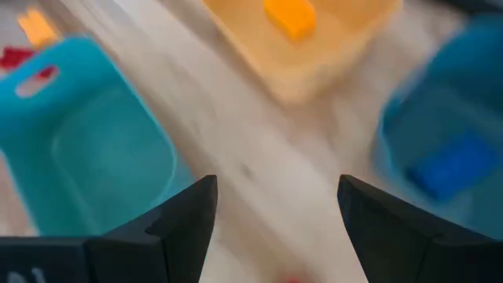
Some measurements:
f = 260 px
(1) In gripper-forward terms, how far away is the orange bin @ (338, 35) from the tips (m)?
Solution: Approximately 0.225 m.
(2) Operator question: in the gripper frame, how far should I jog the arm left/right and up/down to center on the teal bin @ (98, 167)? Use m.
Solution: The alignment correction needed for the teal bin @ (98, 167) in the gripper's own frame is 0.190 m to the left and 0.074 m down.
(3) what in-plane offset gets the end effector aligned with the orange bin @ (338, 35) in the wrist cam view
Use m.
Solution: Move the gripper 0.087 m to the right and 0.067 m up.
